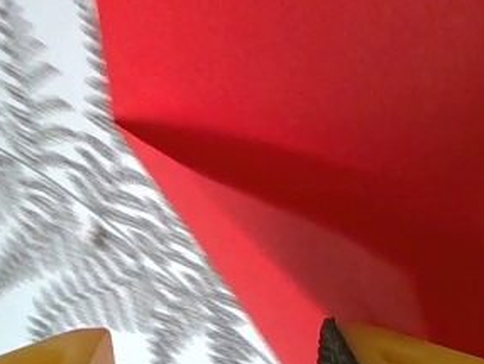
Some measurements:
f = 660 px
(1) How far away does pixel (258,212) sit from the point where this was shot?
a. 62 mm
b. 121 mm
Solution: b
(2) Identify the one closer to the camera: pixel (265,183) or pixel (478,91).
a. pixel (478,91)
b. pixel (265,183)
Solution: a
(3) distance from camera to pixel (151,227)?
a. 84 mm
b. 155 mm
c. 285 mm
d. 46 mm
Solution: b
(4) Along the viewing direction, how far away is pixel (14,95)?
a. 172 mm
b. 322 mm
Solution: a
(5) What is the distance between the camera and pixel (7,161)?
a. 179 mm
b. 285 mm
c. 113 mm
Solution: a
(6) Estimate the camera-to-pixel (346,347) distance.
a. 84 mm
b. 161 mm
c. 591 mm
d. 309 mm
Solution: a
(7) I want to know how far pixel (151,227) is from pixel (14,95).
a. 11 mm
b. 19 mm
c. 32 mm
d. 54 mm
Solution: d
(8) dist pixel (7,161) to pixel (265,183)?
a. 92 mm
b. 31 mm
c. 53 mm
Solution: a
